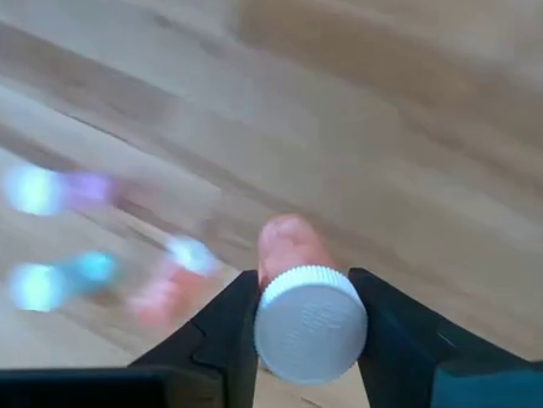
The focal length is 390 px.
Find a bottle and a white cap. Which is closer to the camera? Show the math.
Bottle: at (183, 277), depth ≈ 26.5 cm
White cap: at (312, 315), depth ≈ 8.6 cm
Comparison: 8.6 < 26.5
Closer: white cap
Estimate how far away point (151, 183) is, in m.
0.266
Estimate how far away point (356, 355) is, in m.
0.088
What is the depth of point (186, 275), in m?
0.264
